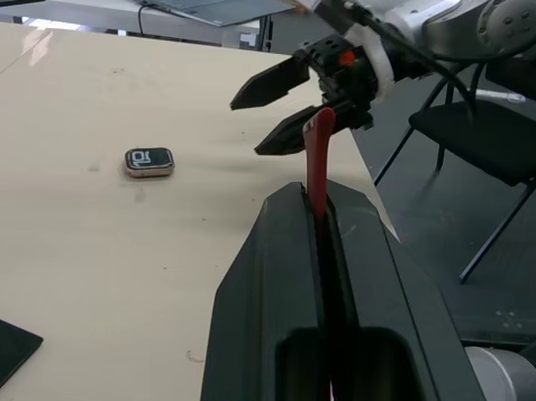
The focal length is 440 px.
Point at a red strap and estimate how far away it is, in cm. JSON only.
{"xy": [318, 129], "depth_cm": 7.9}
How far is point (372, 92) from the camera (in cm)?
34.4
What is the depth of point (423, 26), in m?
0.343
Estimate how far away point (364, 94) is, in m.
0.343
